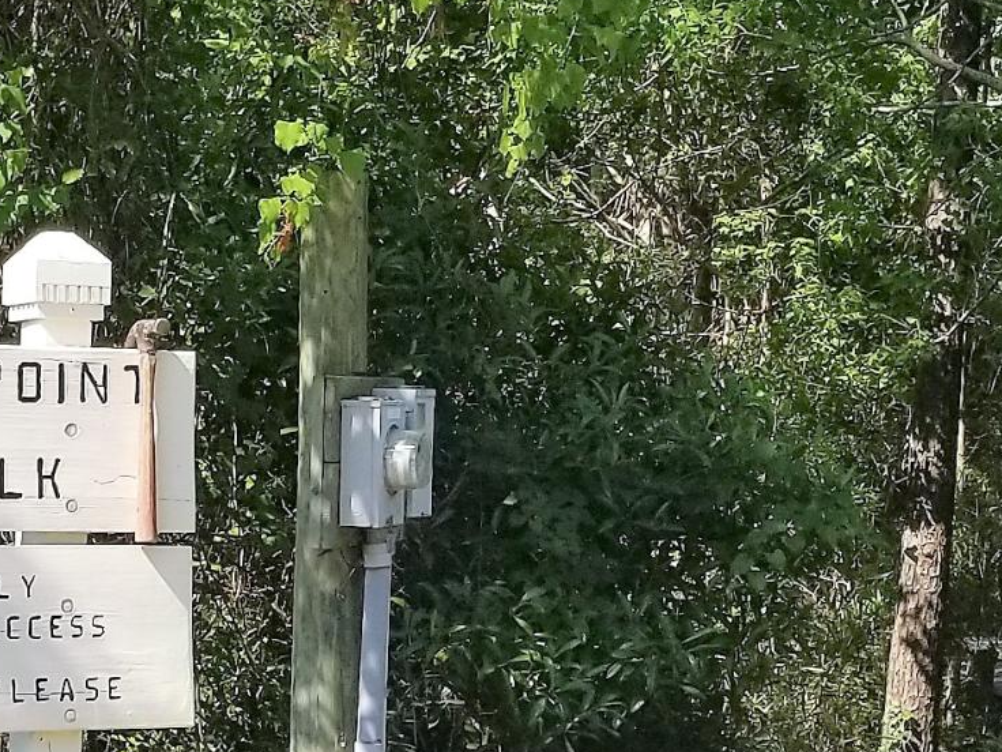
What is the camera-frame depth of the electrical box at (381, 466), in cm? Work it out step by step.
Opposite edges: (388, 387), (385, 529)
Physical size across the line of sight ≈ 32.1 cm
Size in pixels = √((388 - 385)² + (529 - 387)²) = 142 px
Focal length ≈ 2040 px
Depth = focal length × physical size / size in pixels = 2040 × 32.1 / 142 = 461.2 cm
